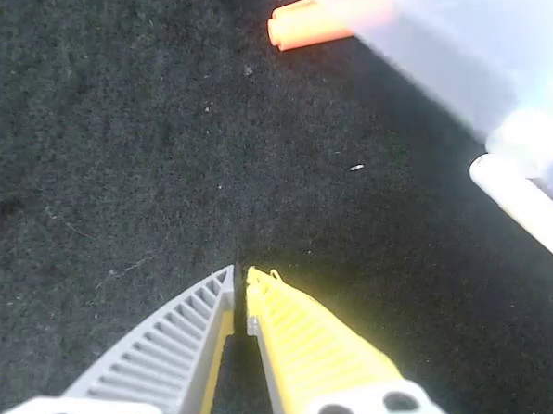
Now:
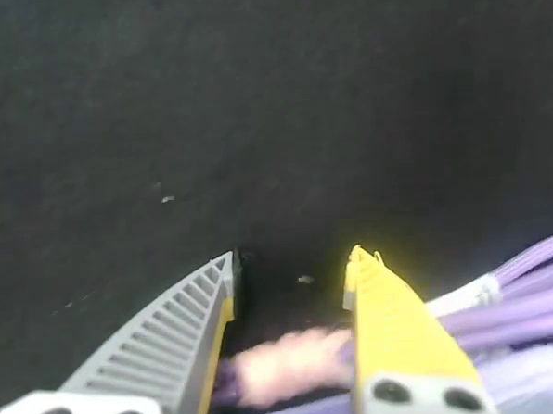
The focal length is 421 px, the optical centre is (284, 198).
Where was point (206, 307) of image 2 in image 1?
on the gripper
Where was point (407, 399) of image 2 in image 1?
on the gripper
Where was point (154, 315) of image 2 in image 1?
on the gripper
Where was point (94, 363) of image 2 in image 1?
on the gripper
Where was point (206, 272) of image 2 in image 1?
on the gripper
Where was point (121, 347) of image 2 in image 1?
on the gripper
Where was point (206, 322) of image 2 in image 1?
on the gripper
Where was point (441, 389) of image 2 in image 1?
on the gripper
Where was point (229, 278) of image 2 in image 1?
on the gripper
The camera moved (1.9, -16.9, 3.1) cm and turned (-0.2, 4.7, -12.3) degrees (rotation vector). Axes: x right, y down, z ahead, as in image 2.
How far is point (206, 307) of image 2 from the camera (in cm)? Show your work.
In image 1: it moves with the camera, so can't triangulate
Depth by eye ≈ 10.7 cm
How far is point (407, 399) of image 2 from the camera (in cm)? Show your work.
In image 1: it moves with the camera, so can't triangulate
Depth by eye ≈ 7.5 cm
